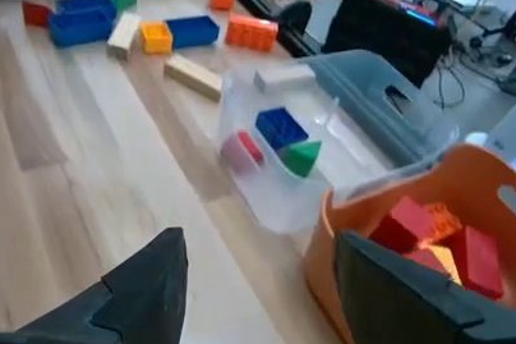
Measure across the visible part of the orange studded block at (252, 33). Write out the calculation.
Real size ≈ 6.3 cm
Opposite edges: (228, 28), (276, 38)
Size in the image = √((276 − 228)² + (38 − 28)²) = 49 px
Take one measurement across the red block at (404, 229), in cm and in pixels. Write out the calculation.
Real size ≈ 2.9 cm
Opposite edges: (387, 214), (417, 241)
Size in the image = √((417 − 387)² + (241 − 214)²) = 40 px
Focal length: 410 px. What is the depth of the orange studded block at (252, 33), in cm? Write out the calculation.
Depth = focal length × real size / size in the image = 410 × 6.3 / 49 = 52.7 cm
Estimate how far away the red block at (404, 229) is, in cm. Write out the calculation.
Depth = focal length × real size / size in the image = 410 × 2.9 / 40 = 29.7 cm
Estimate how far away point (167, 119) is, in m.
0.43
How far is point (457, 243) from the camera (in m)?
0.35
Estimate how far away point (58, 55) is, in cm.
46.1
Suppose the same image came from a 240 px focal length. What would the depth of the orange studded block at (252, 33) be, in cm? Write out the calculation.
Depth = focal length × real size / size in the image = 240 × 6.3 / 49 = 30.9 cm
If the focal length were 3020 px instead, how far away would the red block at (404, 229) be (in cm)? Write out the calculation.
Depth = focal length × real size / size in the image = 3020 × 2.9 / 40 = 218.9 cm
